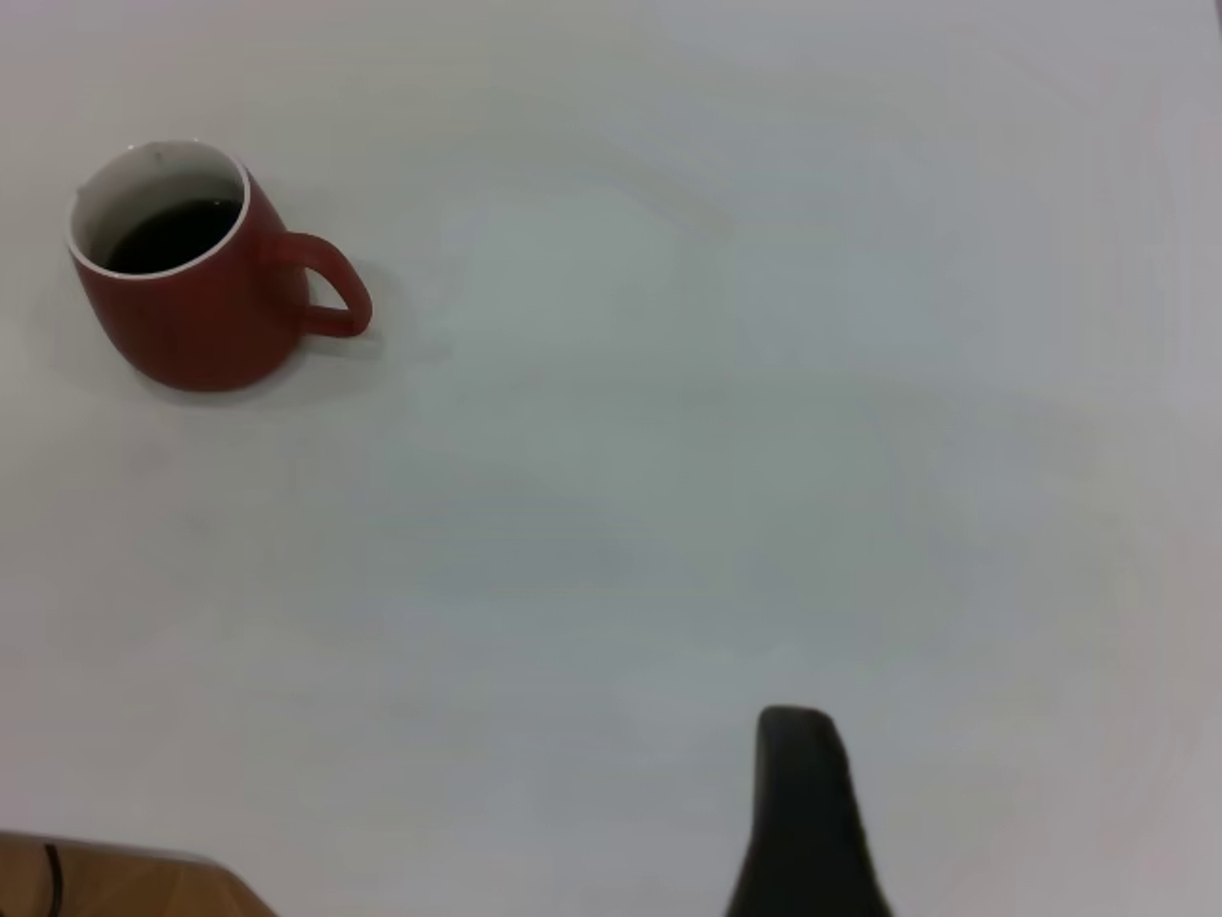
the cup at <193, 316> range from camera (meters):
0.516
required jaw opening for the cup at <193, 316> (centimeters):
9.1
